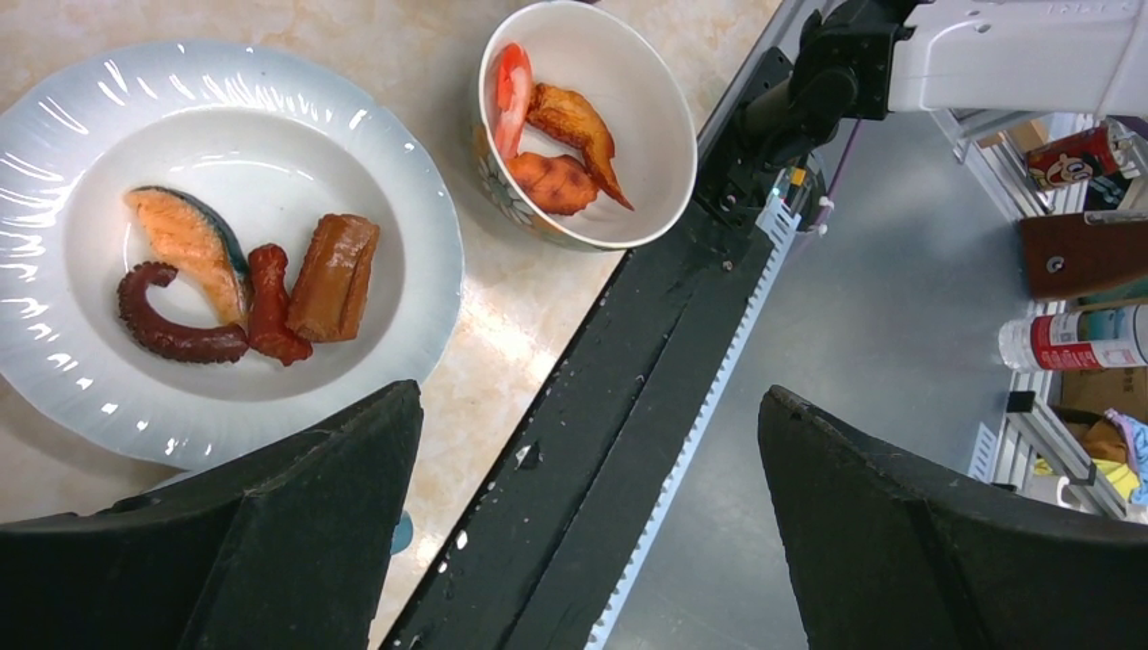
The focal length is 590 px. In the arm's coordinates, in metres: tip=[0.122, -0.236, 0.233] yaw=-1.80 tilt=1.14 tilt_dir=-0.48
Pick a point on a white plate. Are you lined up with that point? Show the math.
White plate: pixel (221, 121)
Going straight down, the gripper lands at: (397, 424)
Gap right in the picture ≈ -0.105 m
Gap up in the picture ≈ 0.147 m
Picture right, in the arm's axes = (cos(yaw), sin(yaw)) = (cos(-1.80), sin(-1.80)) = (-0.227, -0.974)
Picture up, in the arm's axes = (-sin(yaw), cos(yaw)) = (0.974, -0.227)
Move = gap right × picture right + gap up × picture up = -0.105 × (-0.227, -0.974) + 0.147 × (0.974, -0.227) = (0.167, 0.069) m
Goal = tip + move = (0.122, -0.236) + (0.167, 0.069) = (0.289, -0.167) m
Distance to move = √(0.167² + 0.069²) = 0.181 m
Lined up (within 0.02 m)? 0.181 ≥ 0.02, so no
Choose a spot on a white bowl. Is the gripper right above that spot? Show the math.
White bowl: pixel (592, 57)
Going straight down, the gripper lands at: (397, 424)
Gap right in the picture ≈ 0.101 m
Gap up in the picture ≈ 0.246 m
Picture right, in the arm's axes = (cos(yaw), sin(yaw)) = (cos(-1.80), sin(-1.80)) = (-0.227, -0.974)
Picture up, in the arm's axes = (-sin(yaw), cos(yaw)) = (0.974, -0.227)
Move = gap right × picture right + gap up × picture up = 0.101 × (-0.227, -0.974) + 0.246 × (0.974, -0.227) = (0.217, -0.154) m
Goal = tip + move = (0.122, -0.236) + (0.217, -0.154) = (0.339, -0.390) m
Distance to move = √(0.217² + (-0.154)²) = 0.266 m
Lined up (within 0.02 m)? 0.266 ≥ 0.02, so no
